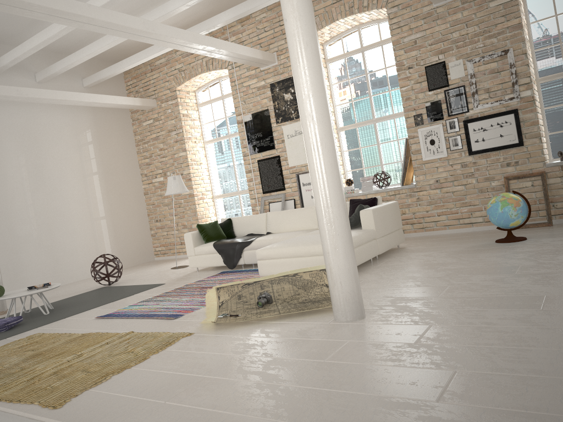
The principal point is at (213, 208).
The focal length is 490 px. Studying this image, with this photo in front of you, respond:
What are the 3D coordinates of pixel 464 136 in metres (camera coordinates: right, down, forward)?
(3.78, -1.09, 7.40)

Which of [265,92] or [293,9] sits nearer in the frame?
[293,9]

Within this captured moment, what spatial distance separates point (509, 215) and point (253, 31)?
5.70 m

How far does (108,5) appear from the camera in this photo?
6.95 meters

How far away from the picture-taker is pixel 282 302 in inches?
188

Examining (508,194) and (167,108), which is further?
(167,108)

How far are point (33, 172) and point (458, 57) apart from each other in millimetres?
7653

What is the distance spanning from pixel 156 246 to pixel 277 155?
394 centimetres

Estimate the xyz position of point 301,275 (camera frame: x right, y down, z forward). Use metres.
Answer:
(0.91, 0.69, 5.11)

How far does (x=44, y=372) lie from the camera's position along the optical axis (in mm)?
3748

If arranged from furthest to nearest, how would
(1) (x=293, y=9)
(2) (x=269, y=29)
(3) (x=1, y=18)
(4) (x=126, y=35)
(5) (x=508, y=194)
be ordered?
(2) (x=269, y=29), (3) (x=1, y=18), (4) (x=126, y=35), (5) (x=508, y=194), (1) (x=293, y=9)

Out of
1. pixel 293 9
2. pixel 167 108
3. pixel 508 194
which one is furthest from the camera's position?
pixel 167 108

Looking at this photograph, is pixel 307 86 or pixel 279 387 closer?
pixel 279 387

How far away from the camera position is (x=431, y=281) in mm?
4639

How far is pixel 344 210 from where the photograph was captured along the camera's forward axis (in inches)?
147

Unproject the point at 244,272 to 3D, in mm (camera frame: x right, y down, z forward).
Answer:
(447, 944, 7191)

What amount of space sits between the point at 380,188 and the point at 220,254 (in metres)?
3.03

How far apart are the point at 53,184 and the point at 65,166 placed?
0.52 metres

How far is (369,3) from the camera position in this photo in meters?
8.03

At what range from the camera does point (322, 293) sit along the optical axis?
15.9ft

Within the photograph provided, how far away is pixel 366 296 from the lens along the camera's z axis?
14.6ft

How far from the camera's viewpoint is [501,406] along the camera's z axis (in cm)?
209

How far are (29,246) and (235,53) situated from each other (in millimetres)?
5188
